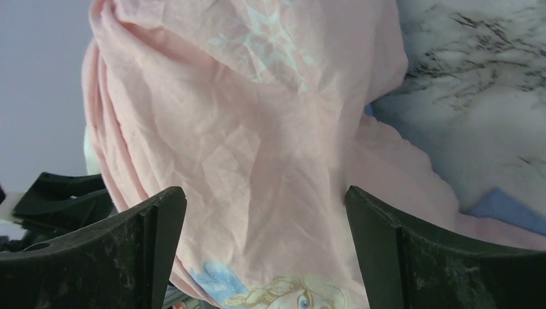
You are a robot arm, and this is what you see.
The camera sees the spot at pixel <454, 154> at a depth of 22.2 centimetres.
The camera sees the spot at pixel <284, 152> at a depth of 18.5 centimetres.
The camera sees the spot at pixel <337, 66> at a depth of 14.1 centimetres.
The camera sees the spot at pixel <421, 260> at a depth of 7.2 centimetres.
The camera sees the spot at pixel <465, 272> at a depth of 5.5 centimetres.
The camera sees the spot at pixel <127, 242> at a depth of 9.1 centimetres.
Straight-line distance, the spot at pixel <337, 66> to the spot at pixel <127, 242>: 12.0 centimetres.
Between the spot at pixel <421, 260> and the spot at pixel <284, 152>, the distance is 12.1 centimetres.
